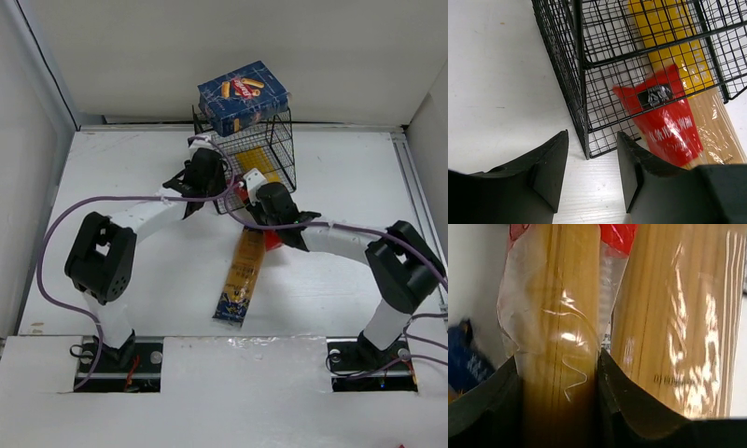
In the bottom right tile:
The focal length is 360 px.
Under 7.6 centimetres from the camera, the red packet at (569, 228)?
No
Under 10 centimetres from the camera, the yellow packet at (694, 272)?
No
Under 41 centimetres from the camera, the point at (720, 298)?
Yes
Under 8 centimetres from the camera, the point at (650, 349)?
No
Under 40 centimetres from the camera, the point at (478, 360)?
Yes
